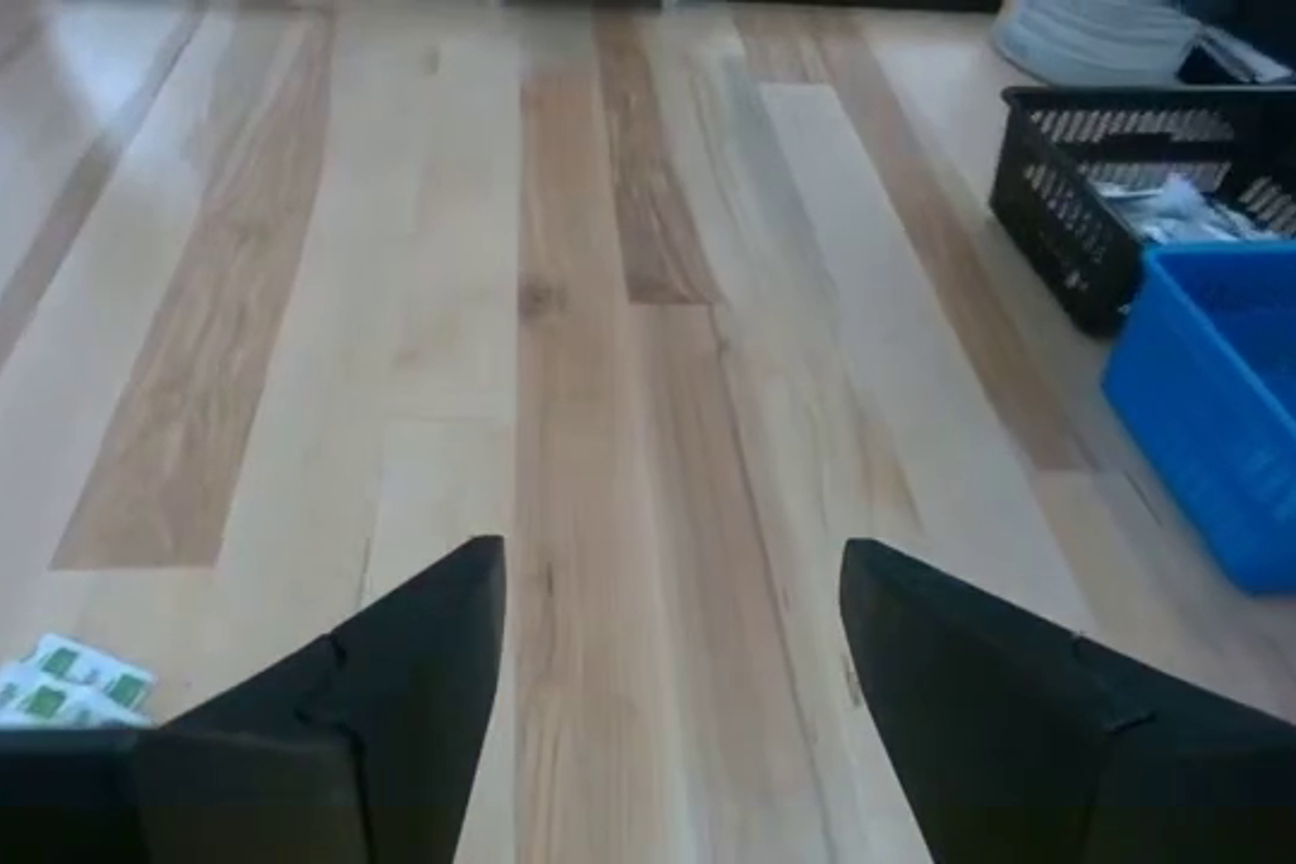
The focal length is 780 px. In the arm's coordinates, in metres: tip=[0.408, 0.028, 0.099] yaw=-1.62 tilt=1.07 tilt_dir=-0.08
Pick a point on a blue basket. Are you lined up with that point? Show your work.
Blue basket: pixel (1237, 370)
Spot straight below the gripper: (615, 803)
Gap right in the picture ≈ 0.182 m
Gap up in the picture ≈ 0.108 m
Picture right, in the arm's axes = (cos(yaw), sin(yaw)) = (cos(-1.62), sin(-1.62)) = (-0.049, -0.999)
Picture up, in the arm's axes = (-sin(yaw), cos(yaw)) = (0.999, -0.049)
Move = gap right × picture right + gap up × picture up = 0.182 × (-0.049, -0.999) + 0.108 × (0.999, -0.049) = (0.099, -0.187) m
New position = tip + move = (0.408, 0.028) + (0.099, -0.187) = (0.507, -0.159) m
Length of the move = √(0.099² + (-0.187)²) = 0.212 m
Lined up (within 0.02 m)? 0.212 ≥ 0.02, so no
